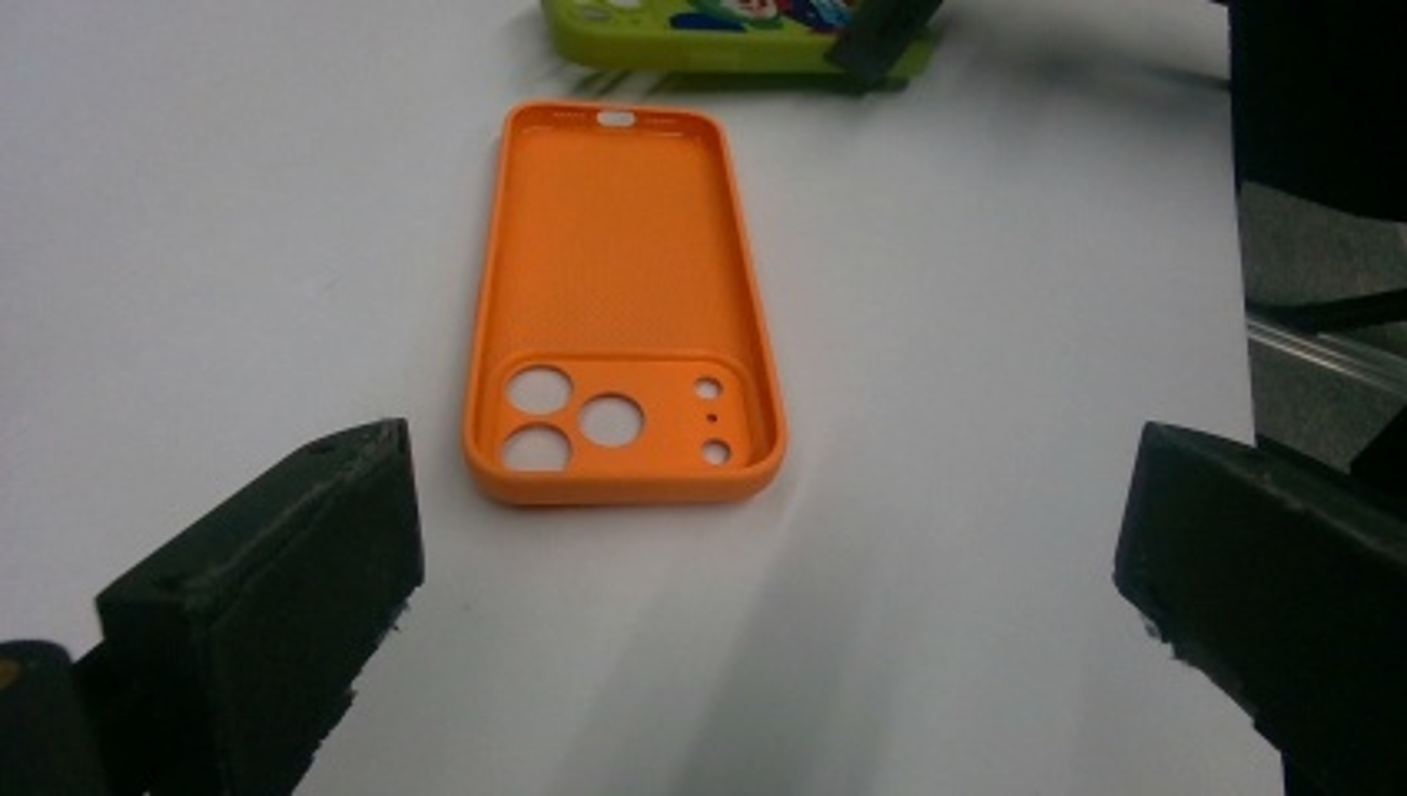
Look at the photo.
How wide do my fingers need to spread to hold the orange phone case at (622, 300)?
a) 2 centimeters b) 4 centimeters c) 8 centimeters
c
